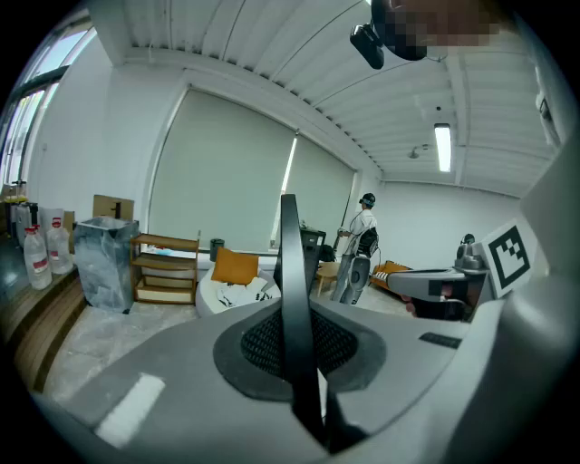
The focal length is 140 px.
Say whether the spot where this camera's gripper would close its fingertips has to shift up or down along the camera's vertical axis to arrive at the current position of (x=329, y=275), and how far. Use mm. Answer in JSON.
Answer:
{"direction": "down", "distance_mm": 596}

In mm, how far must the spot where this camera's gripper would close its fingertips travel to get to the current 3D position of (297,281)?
30

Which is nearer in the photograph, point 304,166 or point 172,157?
point 172,157

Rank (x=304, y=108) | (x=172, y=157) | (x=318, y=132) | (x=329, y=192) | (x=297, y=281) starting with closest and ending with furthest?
(x=297, y=281) < (x=172, y=157) < (x=304, y=108) < (x=318, y=132) < (x=329, y=192)

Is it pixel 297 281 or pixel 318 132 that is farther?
pixel 318 132

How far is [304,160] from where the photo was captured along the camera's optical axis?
2132mm

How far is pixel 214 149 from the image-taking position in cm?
141.1

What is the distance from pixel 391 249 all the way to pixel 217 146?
406.7cm

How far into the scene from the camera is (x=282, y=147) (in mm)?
1874

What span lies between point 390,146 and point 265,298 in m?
3.182

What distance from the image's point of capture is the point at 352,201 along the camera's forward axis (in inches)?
116.19

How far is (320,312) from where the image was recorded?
73 mm

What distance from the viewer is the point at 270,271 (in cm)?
200.5

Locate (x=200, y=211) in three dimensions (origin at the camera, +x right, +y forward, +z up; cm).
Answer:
(-112.7, 150.1, 23.9)

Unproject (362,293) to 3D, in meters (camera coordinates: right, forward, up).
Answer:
(1.382, 2.361, -1.218)

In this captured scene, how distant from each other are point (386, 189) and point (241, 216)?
3.671 meters

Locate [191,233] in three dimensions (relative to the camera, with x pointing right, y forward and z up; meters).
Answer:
(-1.256, 1.491, -0.031)

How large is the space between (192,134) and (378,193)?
4161mm

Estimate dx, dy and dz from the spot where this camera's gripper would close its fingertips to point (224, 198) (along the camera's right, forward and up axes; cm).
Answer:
(-87.5, 151.6, 46.4)

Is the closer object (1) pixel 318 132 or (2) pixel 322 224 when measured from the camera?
(1) pixel 318 132

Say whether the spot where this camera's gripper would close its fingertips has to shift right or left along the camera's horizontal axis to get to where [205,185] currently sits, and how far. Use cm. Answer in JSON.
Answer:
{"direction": "left", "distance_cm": 106.6}

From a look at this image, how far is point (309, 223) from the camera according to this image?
2.485m

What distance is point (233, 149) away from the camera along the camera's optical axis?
1.530 metres

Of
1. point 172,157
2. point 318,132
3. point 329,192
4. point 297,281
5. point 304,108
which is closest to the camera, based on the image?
point 297,281

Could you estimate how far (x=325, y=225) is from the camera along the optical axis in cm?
273.6

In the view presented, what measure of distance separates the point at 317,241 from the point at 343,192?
1.810 m

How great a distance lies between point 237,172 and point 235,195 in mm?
300
